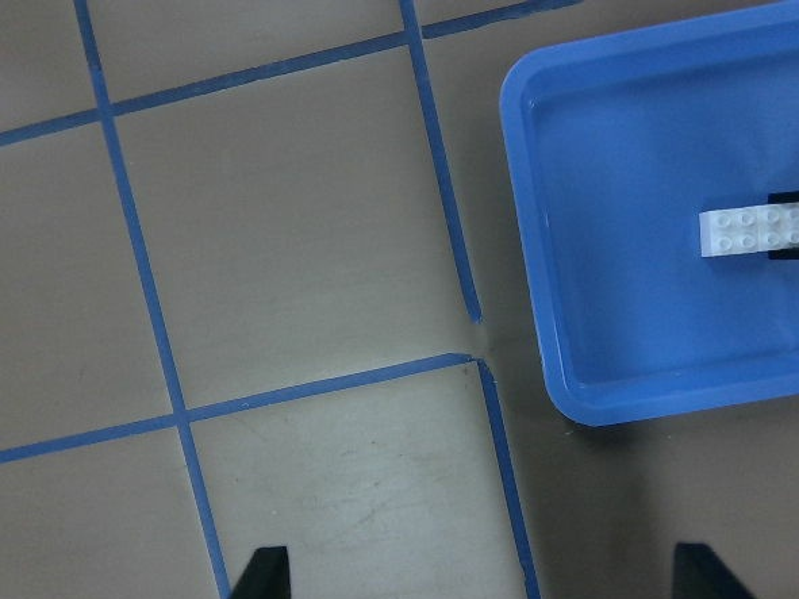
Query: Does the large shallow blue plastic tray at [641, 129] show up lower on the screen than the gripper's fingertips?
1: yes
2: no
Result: 2
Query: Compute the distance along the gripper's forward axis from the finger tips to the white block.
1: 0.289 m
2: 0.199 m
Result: 1
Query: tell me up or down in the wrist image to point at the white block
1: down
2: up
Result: 2
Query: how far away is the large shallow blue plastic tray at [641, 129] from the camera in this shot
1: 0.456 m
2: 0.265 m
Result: 1
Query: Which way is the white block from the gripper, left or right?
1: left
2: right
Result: 2
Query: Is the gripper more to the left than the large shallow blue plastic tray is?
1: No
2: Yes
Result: 2
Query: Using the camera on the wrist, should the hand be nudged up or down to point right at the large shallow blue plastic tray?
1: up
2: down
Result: 1
